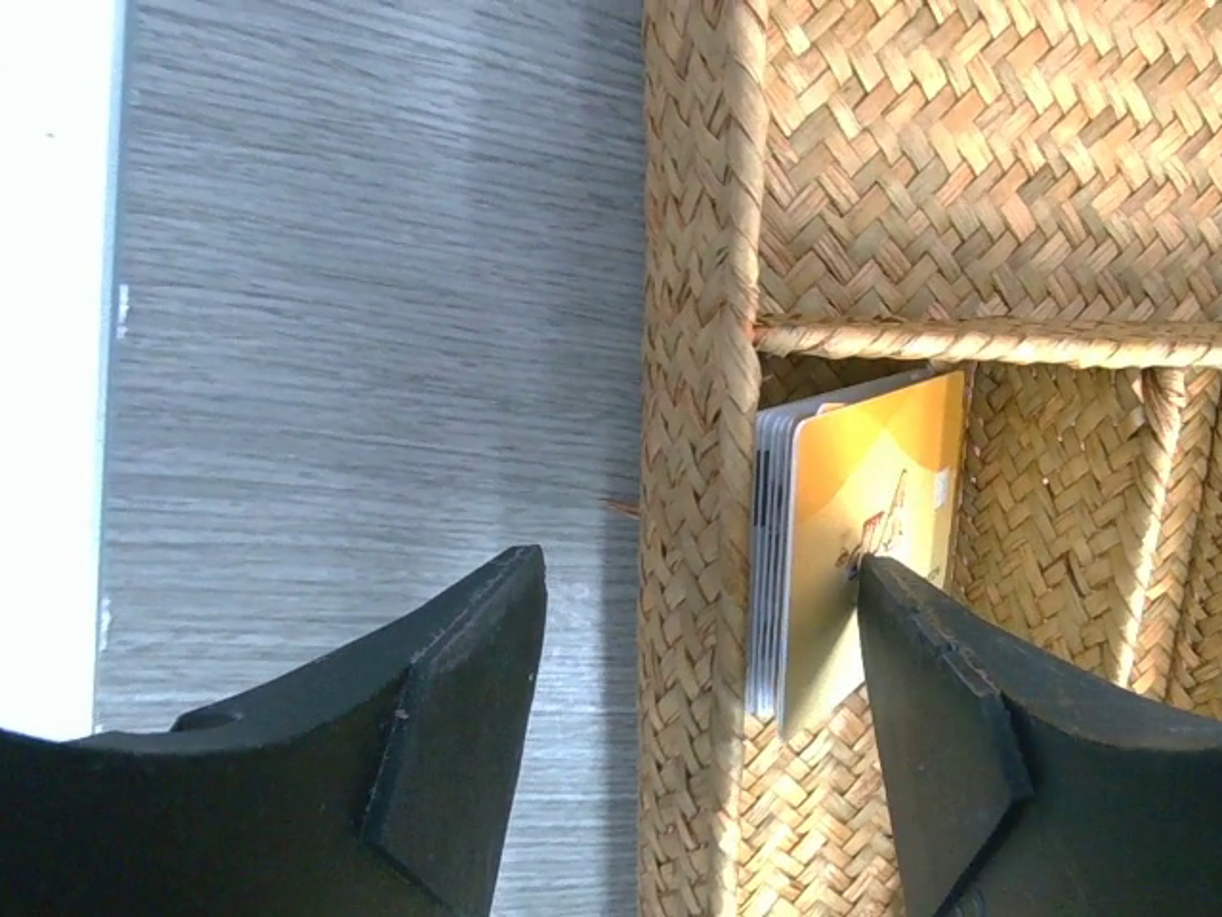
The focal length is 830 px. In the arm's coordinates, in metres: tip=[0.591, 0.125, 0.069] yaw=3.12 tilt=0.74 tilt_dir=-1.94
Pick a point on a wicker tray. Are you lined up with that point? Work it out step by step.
Wicker tray: at (1159, 205)
Where the gripper would land if lowered vertically: (694, 562)
Offset right in the image ≈ 0.112 m
Offset up in the image ≈ 0.067 m
Image right, in the arm's axes = (cos(yaw), sin(yaw)) = (cos(3.12), sin(3.12)) = (-1.000, 0.022)
Image up, in the arm's axes = (-sin(yaw), cos(yaw)) = (-0.022, -1.000)
Move = offset right × image right + offset up × image up = 0.112 × (-1.000, 0.022) + 0.067 × (-0.022, -1.000) = (-0.113, -0.065) m
New position = tip + move = (0.591, 0.125) + (-0.113, -0.065) = (0.478, 0.060) m
Length of the move = √((-0.113)² + (-0.065)²) = 0.130 m
Lined up (within 0.02 m)? 0.130 ≥ 0.02, so no
